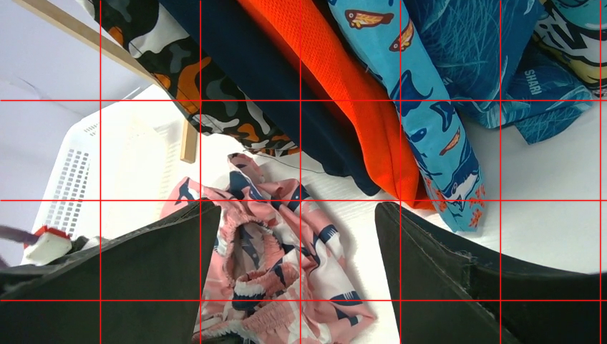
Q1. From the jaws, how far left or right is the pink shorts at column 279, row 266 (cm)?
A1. 2.2 cm to the left

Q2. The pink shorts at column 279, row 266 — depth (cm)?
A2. 34.3 cm

